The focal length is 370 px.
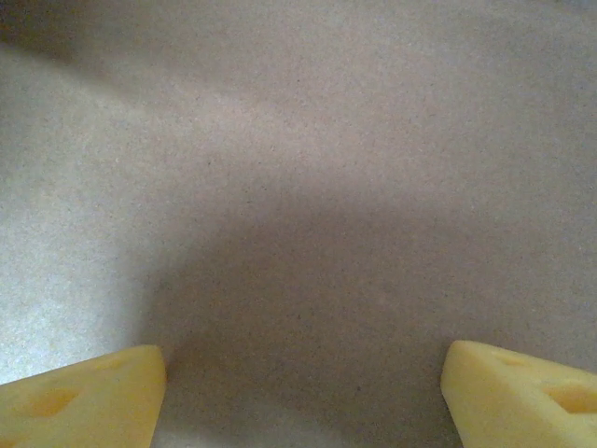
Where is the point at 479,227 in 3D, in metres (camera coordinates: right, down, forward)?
(0.047, 0.000, 0.095)

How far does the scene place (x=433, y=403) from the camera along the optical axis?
90 mm

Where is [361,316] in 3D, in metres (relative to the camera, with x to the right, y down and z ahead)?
(0.016, 0.023, 0.094)

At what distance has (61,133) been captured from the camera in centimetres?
10.7

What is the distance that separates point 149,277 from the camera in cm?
10.0

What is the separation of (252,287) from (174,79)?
0.064 metres

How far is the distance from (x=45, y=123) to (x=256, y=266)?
0.076m

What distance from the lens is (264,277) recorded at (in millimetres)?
97

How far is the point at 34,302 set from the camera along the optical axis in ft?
0.336

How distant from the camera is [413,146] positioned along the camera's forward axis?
9.8 centimetres

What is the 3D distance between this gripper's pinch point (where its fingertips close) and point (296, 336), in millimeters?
7

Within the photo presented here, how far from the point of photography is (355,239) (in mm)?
97

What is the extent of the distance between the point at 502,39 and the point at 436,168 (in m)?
0.041

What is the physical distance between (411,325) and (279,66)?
0.258 ft

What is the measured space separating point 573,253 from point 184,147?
0.349 ft

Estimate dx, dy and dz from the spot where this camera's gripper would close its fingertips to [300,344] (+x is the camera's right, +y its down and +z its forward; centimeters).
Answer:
(-0.1, -0.4, 0.2)

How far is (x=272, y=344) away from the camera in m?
0.096

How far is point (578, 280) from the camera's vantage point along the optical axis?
0.300 ft

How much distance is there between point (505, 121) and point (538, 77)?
0.015m

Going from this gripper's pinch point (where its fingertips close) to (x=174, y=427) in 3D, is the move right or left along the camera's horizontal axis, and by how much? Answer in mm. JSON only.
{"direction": "left", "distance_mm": 34}

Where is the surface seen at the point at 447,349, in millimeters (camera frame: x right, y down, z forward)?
(37, 30, 92)
